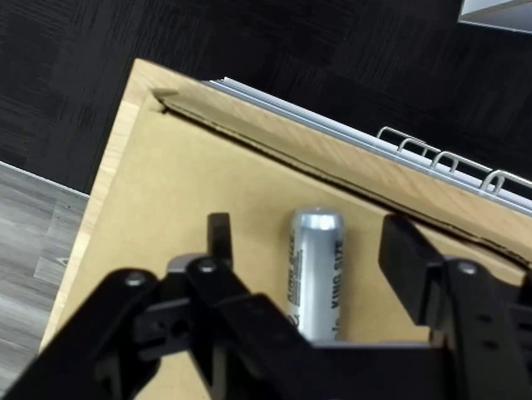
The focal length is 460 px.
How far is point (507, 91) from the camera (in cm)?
108.1
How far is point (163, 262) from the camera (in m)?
0.195
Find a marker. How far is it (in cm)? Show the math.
Position in the image: (318, 269)
Edges: (289, 273), (340, 276)
Size in pixels = √((340 − 289)² + (276 − 273)²) = 51 px
Real size ≈ 1.9 cm
Depth = focal length × real size ÷ size in pixels = 460 × 1.9 ÷ 51 = 17.1 cm
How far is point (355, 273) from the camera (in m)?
0.193
